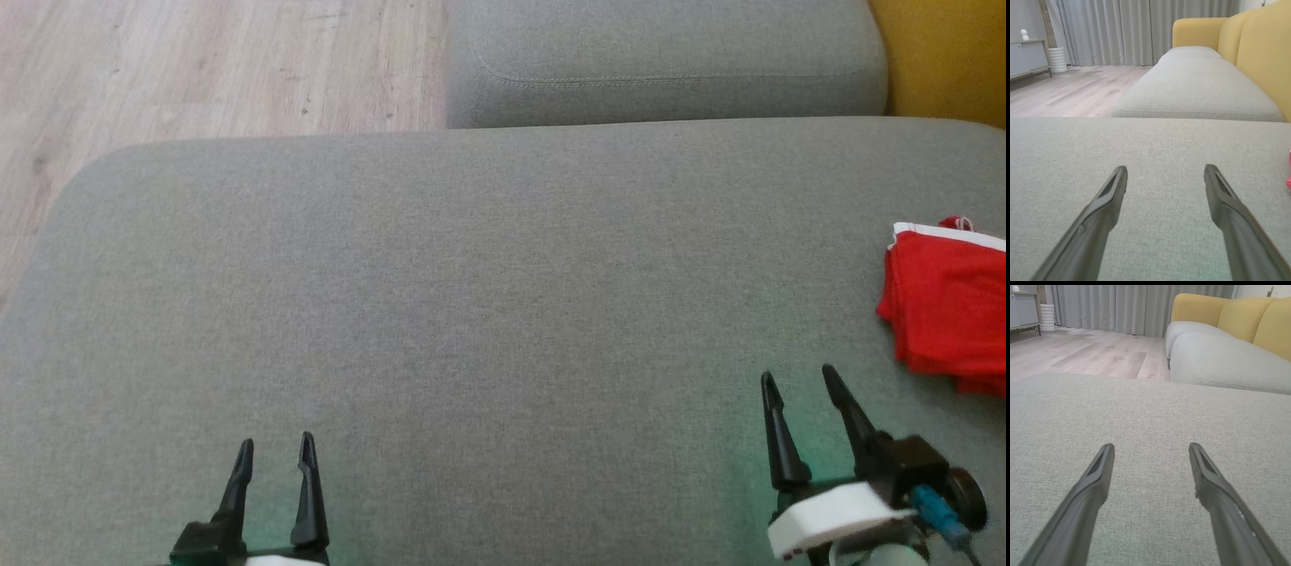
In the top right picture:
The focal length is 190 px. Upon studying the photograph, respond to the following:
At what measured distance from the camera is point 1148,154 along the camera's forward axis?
11.11 inches

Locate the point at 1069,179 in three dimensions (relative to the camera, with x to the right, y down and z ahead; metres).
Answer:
(-0.101, 0.049, 0.246)

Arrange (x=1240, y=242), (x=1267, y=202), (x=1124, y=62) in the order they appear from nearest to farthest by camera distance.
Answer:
1. (x=1240, y=242)
2. (x=1267, y=202)
3. (x=1124, y=62)

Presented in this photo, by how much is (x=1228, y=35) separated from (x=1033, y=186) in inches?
79.05

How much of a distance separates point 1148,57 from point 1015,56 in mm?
2027

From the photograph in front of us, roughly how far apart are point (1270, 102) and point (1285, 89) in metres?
0.08

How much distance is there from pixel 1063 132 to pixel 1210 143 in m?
0.27

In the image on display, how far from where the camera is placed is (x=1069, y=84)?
8.276 feet

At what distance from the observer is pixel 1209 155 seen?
27.5 cm

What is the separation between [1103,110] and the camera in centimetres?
161.3

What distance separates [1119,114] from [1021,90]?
226.7 centimetres

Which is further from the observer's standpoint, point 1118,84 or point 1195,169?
point 1118,84

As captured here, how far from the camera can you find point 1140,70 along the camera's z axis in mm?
3154

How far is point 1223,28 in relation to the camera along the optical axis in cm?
219.5

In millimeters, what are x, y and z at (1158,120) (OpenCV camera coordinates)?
(18, -44, 424)

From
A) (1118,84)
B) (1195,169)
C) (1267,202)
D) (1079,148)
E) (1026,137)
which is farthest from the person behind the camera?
(1118,84)

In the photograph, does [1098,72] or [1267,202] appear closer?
[1267,202]

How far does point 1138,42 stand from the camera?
11.467 feet

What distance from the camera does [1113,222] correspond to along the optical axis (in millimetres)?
82

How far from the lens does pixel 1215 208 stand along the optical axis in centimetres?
8.2

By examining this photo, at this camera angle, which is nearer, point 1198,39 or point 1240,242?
point 1240,242

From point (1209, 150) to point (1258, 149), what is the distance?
0.08 m

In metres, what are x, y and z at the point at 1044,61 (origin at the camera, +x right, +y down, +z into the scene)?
(-1.452, -1.083, 2.790)
